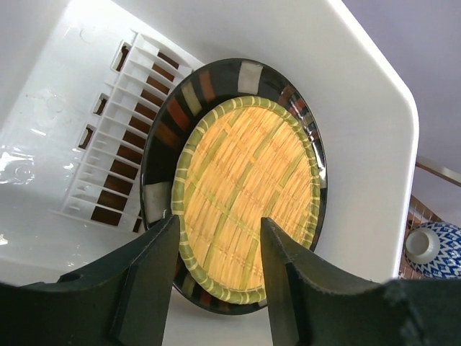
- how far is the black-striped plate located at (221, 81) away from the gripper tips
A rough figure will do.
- Approx. 13 cm
